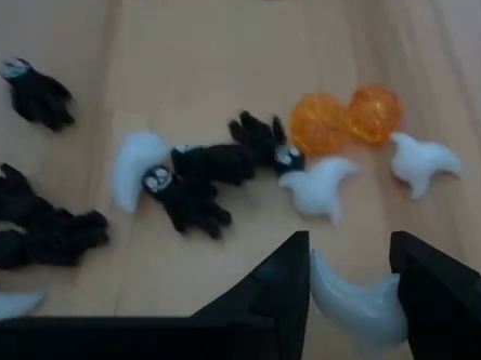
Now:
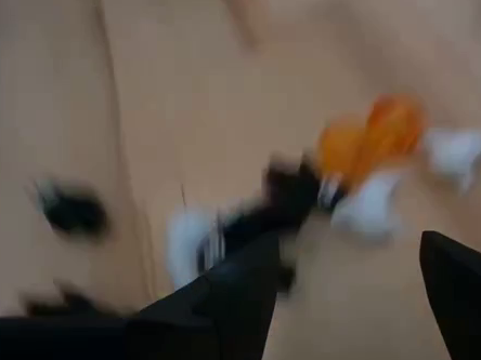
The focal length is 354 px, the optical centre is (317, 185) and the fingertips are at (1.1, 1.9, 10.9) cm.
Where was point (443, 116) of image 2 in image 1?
[417, 123]
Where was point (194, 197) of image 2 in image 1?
[158, 127]
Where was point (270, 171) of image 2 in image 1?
[236, 124]
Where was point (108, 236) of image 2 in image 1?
[68, 130]
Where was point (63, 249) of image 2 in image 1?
[19, 127]
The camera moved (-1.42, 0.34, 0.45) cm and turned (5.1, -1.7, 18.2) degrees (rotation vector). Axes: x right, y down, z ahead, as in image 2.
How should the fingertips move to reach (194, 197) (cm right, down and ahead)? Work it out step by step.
Match in image 1: (158, 127)
Lens distortion: small
Corrected for the turn = (158, 127) rotated by (-5.1, 1.7, -18.2) degrees = (166, 209)
Shift in x = 166 - 194 = -28 px
Pixels from centre = 166 - 317 = -151 px
Depth = (focal length × move right - pixels from centre × move ahead) / shift = (354 × (-1.42) - (-151) × 0.45) / (-28) = (-502.68 - (-67.95)) / (-28) = -434.73 / (-28) = 15.5 cm
Right of the camera = (x - centre x) × depth / focal length = (194 - 317) × 15.5 / 354 = -5.4 cm
Down from the camera = (y - centre y) × depth / focal length = (197 - 185) × 15.5 / 354 = 0.5 cm
Offset = (right, down, depth) - fingertips = (-5.4, 0.5, 15.5) - (1.1, 1.9, 10.9) = (-6.5, -1.4, 4.6) cm
Is that point where the fingertips would close? no
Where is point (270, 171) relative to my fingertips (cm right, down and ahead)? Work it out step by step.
Match in image 1: (236, 124)
Lens distortion: small
Corrected for the turn = (236, 124) rotated by (-5.1, 1.7, -18.2) degrees = (238, 182)
Shift in x = 238 - 270 = -32 px
Pixels from centre = 238 - 317 = -79 px
Depth = (focal length × move right - pixels from centre × move ahead) / shift = (354 × (-1.42) - (-79) × 0.45) / (-32) = (-502.68 - (-35.55)) / (-32) = -467.13 / (-32) = 14.6 cm
Right of the camera = (x - centre x) × depth / focal length = (270 - 317) × 14.6 / 354 = -1.9 cm
Down from the camera = (y - centre y) × depth / focal length = (171 - 185) × 14.6 / 354 = -0.6 cm
Offset = (right, down, depth) - fingertips = (-1.9, -0.6, 14.6) - (1.1, 1.9, 10.9) = (-3.0, -2.5, 3.7) cm
Is that point where the fingertips would close? no
